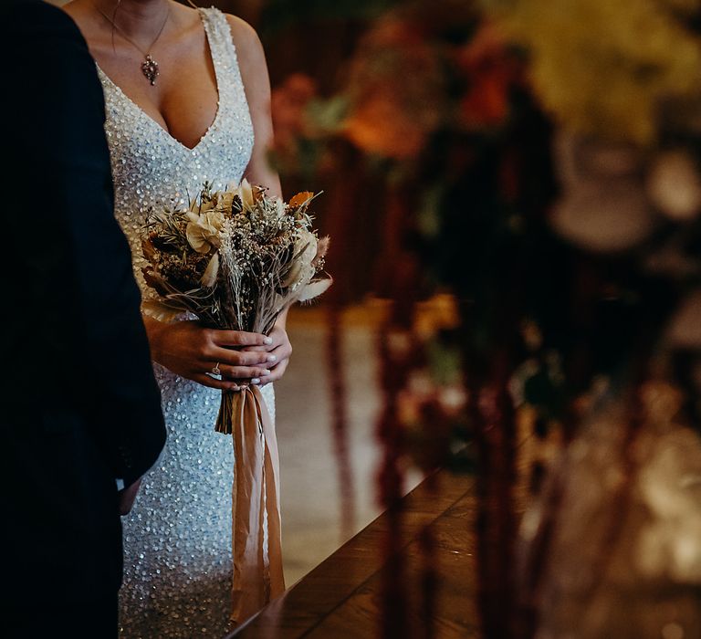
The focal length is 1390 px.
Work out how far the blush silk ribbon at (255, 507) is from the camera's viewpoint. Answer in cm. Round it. ~206 cm
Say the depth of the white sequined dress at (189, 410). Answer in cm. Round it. ~227 cm
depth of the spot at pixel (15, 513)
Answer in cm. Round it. ~172 cm
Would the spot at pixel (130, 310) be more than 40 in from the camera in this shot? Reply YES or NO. YES
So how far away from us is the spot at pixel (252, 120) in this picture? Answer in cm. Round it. ~238 cm
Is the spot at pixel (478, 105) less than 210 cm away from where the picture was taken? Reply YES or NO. YES
